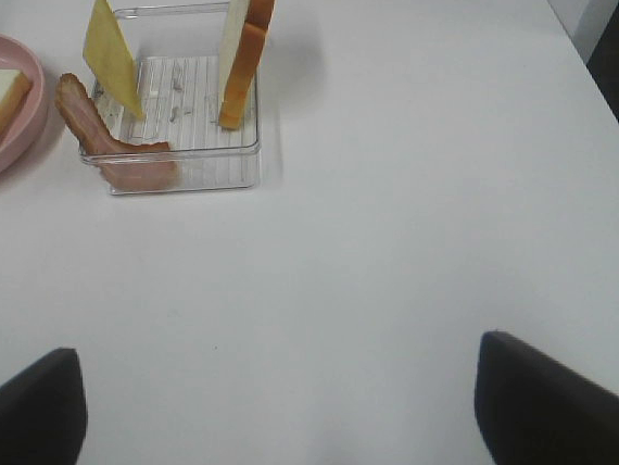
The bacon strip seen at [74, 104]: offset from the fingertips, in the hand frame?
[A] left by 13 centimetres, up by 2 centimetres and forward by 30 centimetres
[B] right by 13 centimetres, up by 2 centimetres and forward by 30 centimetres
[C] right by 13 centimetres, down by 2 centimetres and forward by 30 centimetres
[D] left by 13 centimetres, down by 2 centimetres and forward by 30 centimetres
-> A
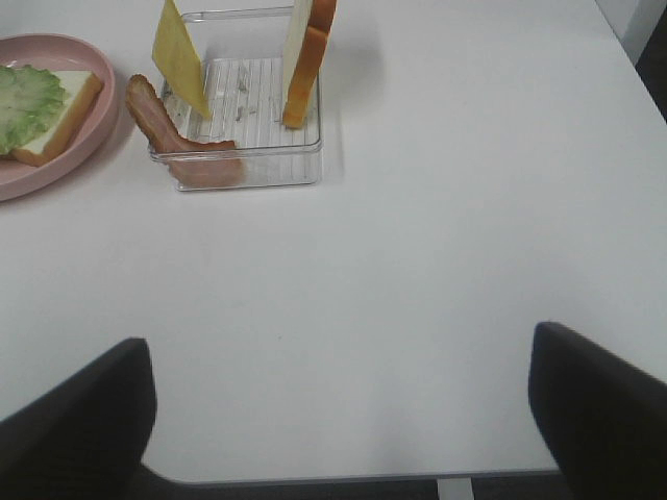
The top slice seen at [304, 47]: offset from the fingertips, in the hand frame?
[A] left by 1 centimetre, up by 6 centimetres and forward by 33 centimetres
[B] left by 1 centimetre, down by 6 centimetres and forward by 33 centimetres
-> A
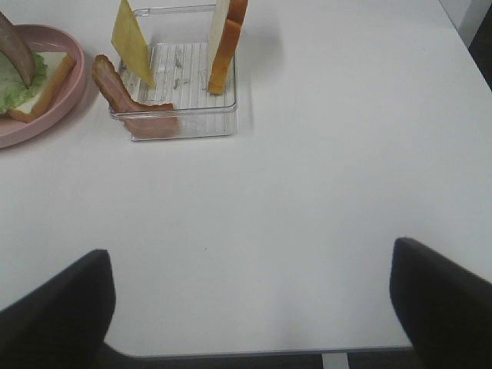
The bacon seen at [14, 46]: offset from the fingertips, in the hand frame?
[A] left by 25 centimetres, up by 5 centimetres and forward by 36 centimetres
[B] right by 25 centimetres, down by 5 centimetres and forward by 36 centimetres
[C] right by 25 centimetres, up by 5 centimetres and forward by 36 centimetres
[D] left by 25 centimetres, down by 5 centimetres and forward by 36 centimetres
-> A
